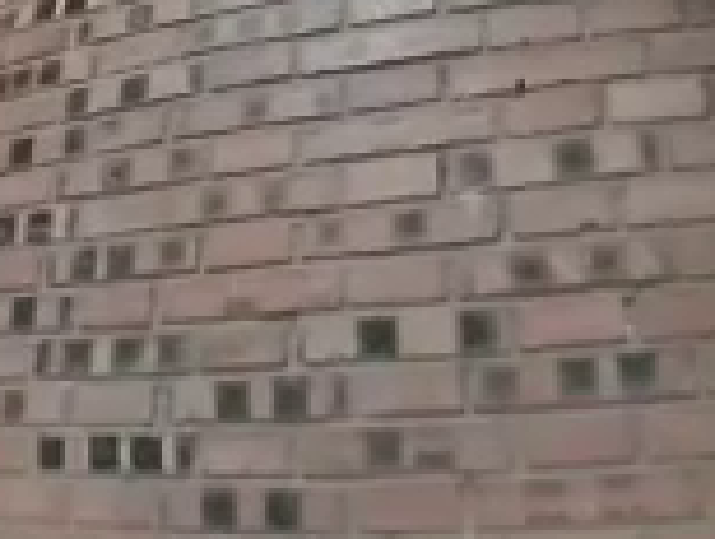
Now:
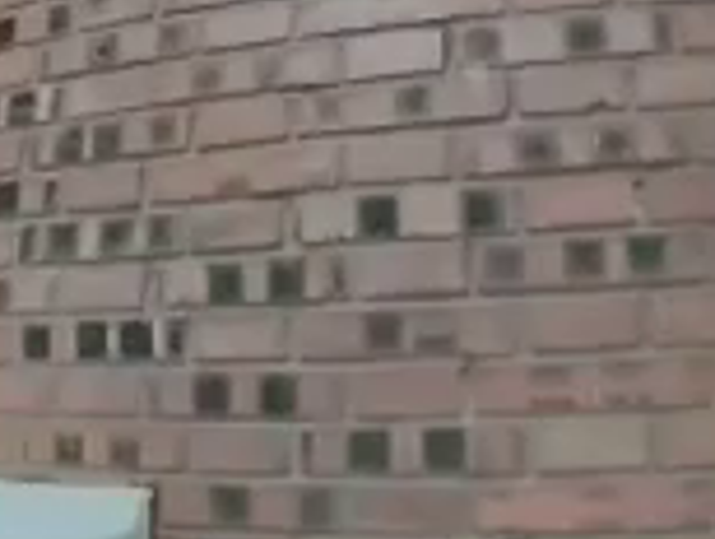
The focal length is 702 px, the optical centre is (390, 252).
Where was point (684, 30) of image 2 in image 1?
[671, 148]
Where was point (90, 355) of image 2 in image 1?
[103, 466]
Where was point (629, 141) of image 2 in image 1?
[618, 260]
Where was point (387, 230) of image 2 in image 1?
[387, 350]
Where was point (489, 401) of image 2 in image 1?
[487, 517]
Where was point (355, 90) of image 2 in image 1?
[355, 214]
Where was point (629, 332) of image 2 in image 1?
[622, 446]
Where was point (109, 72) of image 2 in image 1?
[122, 193]
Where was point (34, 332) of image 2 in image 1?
[49, 442]
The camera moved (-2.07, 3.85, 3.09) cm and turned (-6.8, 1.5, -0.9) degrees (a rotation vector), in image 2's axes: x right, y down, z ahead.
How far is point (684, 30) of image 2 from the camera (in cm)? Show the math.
Same point in image 1: (671, 148)
Lens distortion: too large to triangulate
Depth by eye ≈ 67.8 cm
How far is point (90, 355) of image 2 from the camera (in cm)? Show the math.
Same point in image 1: (103, 466)
Lens distortion: too large to triangulate
Depth by eye ≈ 76.3 cm
